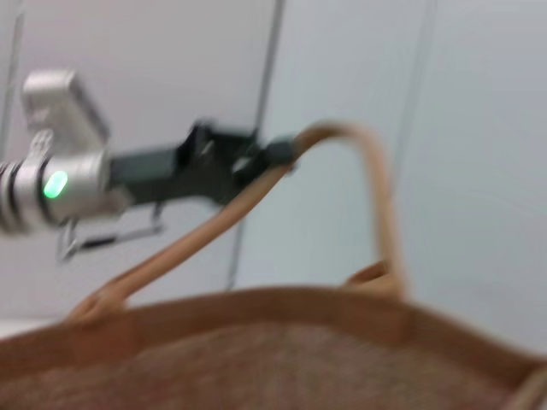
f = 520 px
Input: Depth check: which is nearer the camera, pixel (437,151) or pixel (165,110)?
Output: Pixel (437,151)
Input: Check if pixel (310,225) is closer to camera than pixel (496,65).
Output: No
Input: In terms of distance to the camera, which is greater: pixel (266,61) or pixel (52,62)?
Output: Pixel (266,61)
